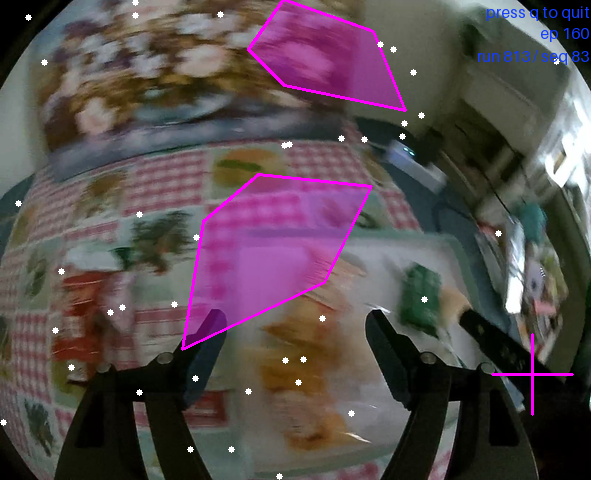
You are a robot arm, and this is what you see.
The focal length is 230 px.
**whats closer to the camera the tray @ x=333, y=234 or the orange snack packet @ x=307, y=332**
The orange snack packet.

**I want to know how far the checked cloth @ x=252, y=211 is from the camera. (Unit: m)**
0.264 meters.

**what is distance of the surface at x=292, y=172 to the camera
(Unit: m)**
0.309 meters.

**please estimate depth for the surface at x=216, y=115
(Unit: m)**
0.291 meters.

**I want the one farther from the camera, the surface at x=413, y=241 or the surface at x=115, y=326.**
The surface at x=413, y=241.

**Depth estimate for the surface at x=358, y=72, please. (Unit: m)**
0.349 meters.

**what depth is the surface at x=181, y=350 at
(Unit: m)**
0.072 meters.

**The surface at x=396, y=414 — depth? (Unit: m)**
0.166 meters.

